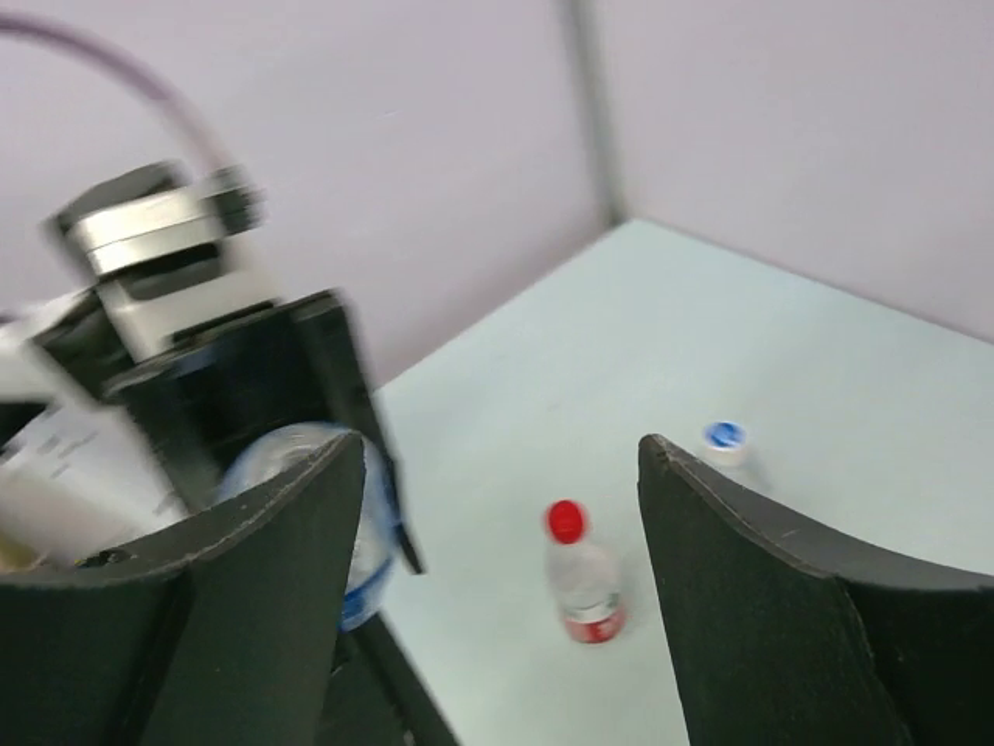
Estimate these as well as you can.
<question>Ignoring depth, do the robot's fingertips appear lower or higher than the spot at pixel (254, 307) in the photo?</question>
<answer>In the photo, the robot's fingertips appear lower than the spot at pixel (254, 307).</answer>
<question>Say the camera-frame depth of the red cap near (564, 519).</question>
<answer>Depth: 459 millimetres.</answer>
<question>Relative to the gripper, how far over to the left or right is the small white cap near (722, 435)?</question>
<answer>It comes to 163 millimetres right.</answer>
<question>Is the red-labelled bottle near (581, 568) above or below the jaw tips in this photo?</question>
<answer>In the photo, the red-labelled bottle near (581, 568) is below the jaw tips.</answer>
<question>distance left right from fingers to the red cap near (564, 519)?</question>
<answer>Estimate: 47 millimetres right.</answer>
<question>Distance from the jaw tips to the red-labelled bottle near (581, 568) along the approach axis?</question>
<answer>Roughly 104 millimetres.</answer>
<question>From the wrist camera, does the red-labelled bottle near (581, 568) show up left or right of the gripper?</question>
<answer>That's right.</answer>
